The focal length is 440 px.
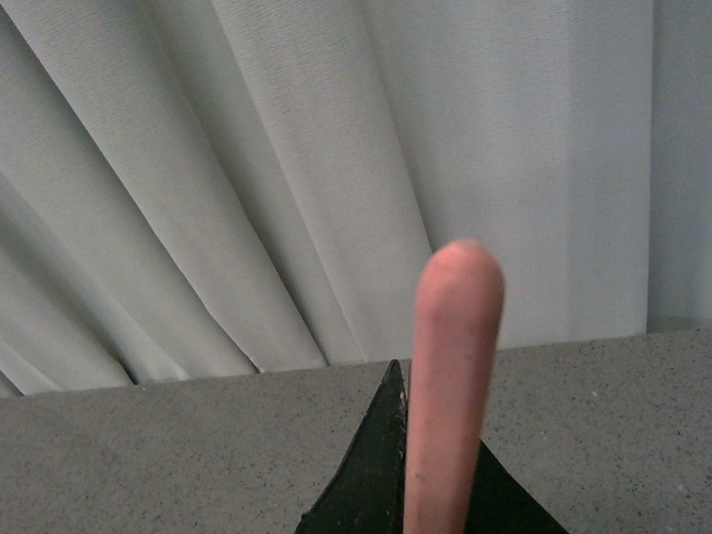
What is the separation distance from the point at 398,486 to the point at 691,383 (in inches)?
14.83

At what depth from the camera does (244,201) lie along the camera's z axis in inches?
14.93

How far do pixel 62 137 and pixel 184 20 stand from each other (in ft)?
0.436

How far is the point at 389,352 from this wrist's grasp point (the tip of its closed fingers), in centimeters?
35.2

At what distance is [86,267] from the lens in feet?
1.389

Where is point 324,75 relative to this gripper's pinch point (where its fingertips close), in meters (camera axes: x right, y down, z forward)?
(-0.027, -0.143, 0.169)

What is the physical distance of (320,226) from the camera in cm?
34.1

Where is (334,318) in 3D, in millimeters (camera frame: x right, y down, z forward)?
(-22, 46, 437)

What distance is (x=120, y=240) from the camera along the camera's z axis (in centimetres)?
39.0

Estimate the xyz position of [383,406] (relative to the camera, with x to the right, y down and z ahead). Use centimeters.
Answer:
(0.5, 2.5, 8.1)

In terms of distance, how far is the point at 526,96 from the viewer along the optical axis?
27.3 centimetres

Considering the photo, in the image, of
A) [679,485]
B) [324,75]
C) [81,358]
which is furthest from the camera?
[81,358]

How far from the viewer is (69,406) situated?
0.554 meters

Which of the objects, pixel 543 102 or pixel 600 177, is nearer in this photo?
pixel 543 102

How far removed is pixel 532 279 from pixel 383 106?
0.188 meters

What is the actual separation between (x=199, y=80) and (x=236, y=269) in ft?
0.499

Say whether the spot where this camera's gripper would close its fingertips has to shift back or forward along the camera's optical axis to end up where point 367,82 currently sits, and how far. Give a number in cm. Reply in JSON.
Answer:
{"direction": "forward", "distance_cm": 18.0}

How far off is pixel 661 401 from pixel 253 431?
13.95 inches

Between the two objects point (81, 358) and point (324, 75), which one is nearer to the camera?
point (324, 75)

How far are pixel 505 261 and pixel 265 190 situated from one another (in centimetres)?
20.6

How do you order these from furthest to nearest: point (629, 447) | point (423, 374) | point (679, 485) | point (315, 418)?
point (315, 418), point (629, 447), point (679, 485), point (423, 374)

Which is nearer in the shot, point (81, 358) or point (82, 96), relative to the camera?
point (82, 96)

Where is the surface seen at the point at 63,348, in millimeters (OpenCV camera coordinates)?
(-351, 92, 527)

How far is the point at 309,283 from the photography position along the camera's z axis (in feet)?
1.370

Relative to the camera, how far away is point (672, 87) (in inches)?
11.40

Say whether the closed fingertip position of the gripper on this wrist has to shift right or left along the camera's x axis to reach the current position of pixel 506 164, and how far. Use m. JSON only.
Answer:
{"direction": "right", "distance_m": 0.098}

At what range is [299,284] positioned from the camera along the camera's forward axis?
1.392ft
